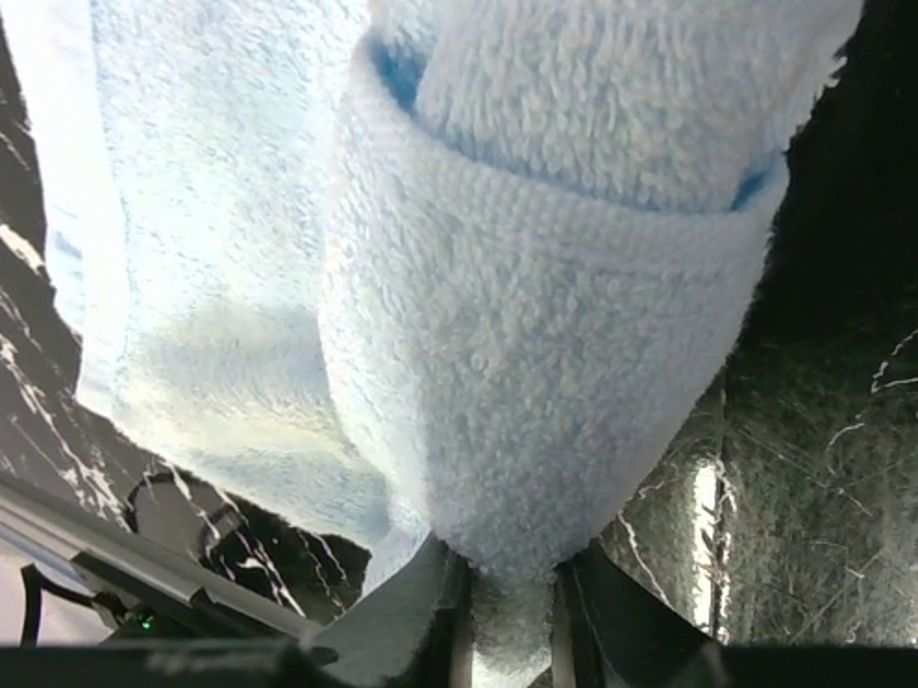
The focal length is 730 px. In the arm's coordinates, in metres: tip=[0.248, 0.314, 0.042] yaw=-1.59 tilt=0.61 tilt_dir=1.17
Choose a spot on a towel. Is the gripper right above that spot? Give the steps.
Towel: pixel (406, 245)
Spot straight below the gripper: (589, 439)
Offset right in the picture ≈ 0.000 m
Offset up in the picture ≈ 0.069 m
Picture right, in the arm's axes = (cos(yaw), sin(yaw)) = (cos(-1.59), sin(-1.59)) = (-0.019, -1.000)
Picture up, in the arm's axes = (-sin(yaw), cos(yaw)) = (1.000, -0.019)
Move = offset right · picture right + offset up · picture up = 0.000 · (-0.019, -1.000) + 0.069 · (1.000, -0.019) = (0.069, -0.001) m
New position = tip + move = (0.248, 0.314) + (0.069, -0.001) = (0.317, 0.313) m
Distance to move = √(0.069² + (-0.001)²) = 0.069 m
Lined up (within 0.02 m)? 0.069 ≥ 0.02, so no
